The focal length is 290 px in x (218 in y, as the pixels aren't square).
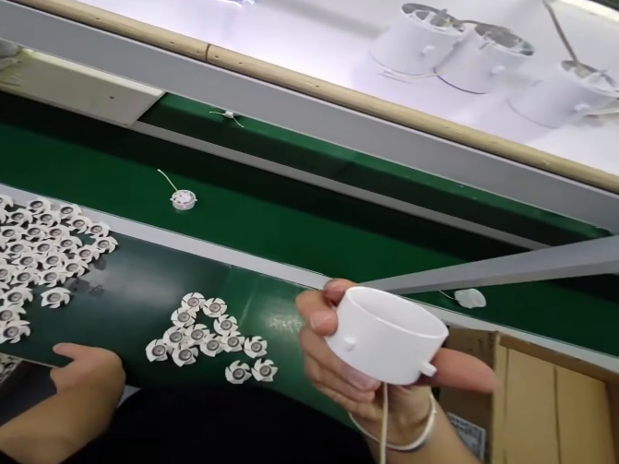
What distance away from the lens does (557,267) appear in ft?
1.28

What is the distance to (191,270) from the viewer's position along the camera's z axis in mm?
557

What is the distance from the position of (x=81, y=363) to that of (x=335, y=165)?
2.404ft

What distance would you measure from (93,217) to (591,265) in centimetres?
73.3

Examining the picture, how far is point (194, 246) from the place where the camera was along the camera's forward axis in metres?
0.56

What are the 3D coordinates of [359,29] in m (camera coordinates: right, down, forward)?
(0.041, -0.218, 0.221)

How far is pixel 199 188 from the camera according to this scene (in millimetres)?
637

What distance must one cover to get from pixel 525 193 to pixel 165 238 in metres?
0.55

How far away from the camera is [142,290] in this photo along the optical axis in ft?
1.67

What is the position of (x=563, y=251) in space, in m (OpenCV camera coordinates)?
(0.264, 0.024, 0.370)

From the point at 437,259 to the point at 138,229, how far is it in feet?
2.70

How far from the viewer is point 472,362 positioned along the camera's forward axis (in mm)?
158

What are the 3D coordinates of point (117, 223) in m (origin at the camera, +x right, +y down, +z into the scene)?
(-0.385, -0.021, 0.515)

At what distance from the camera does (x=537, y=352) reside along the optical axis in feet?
2.23

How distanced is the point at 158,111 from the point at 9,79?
14.48 inches

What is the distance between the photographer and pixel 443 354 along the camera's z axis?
0.529 feet

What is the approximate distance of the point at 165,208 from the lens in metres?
0.62
